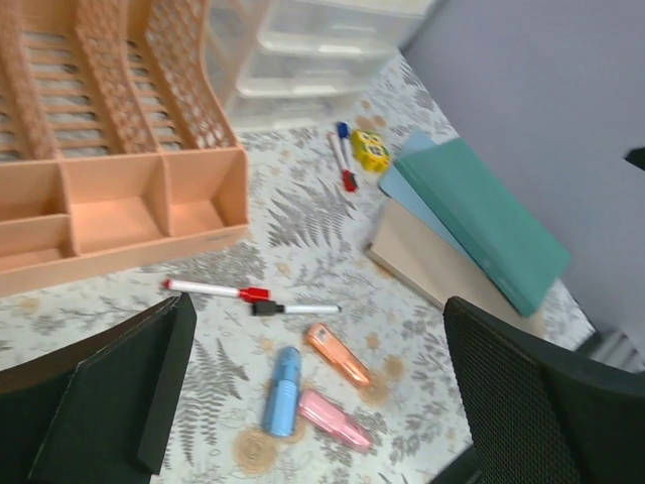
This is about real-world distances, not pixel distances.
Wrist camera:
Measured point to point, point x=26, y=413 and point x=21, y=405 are 0.002 meters apart.
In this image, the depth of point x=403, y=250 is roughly 0.585 meters.
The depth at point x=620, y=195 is 0.745 meters.
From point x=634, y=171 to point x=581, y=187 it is 0.085 meters.
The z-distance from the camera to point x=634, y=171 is 0.723 meters.
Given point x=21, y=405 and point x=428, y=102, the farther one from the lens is point x=428, y=102.
